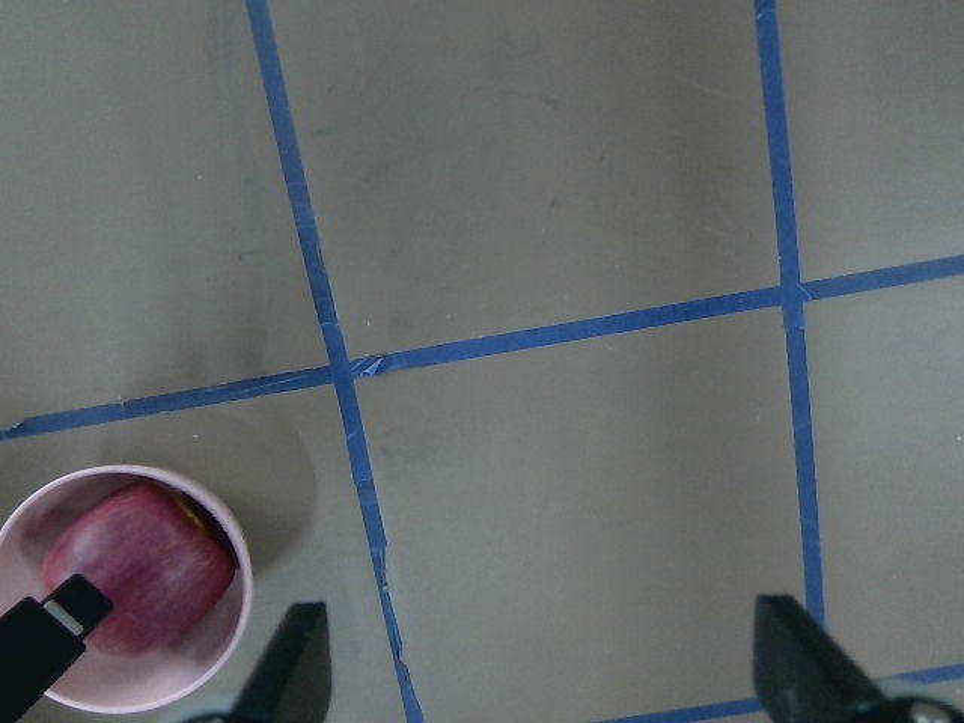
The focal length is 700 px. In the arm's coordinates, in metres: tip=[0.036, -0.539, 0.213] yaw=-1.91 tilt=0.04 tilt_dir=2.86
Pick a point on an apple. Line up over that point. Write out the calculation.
Apple: at (152, 550)
Going straight down, the gripper lands at: (510, 415)
Offset right in the image ~ -0.173 m
Offset up in the image ~ -0.053 m
Image right, in the arm's axes = (cos(yaw), sin(yaw)) = (cos(-1.91), sin(-1.91)) = (-0.333, -0.943)
Image up, in the arm's axes = (-sin(yaw), cos(yaw)) = (0.943, -0.333)
Move = offset right * image right + offset up * image up = -0.173 * (-0.333, -0.943) + (-0.053) * (0.943, -0.333) = (0.008, 0.181) m
New position = tip + move = (0.036, -0.539) + (0.008, 0.181) = (0.044, -0.358) m
Length of the move = sqrt(0.008**2 + 0.181**2) = 0.181 m
Lined up to begin with (within 0.02 m)? 0.181 >= 0.02, so no
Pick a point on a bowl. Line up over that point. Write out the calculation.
Bowl: at (101, 684)
Going straight down, the gripper lands at: (510, 415)
Offset right in the image ~ -0.209 m
Offset up in the image ~ -0.126 m
Image right, in the arm's axes = (cos(yaw), sin(yaw)) = (cos(-1.91), sin(-1.91)) = (-0.333, -0.943)
Image up, in the arm's axes = (-sin(yaw), cos(yaw)) = (0.943, -0.333)
Move = offset right * image right + offset up * image up = -0.209 * (-0.333, -0.943) + (-0.126) * (0.943, -0.333) = (-0.049, 0.239) m
New position = tip + move = (0.036, -0.539) + (-0.049, 0.239) = (-0.013, -0.300) m
Length of the move = sqrt((-0.049)**2 + 0.239**2) = 0.244 m
Lined up to begin with (within 0.02 m)? 0.244 >= 0.02, so no
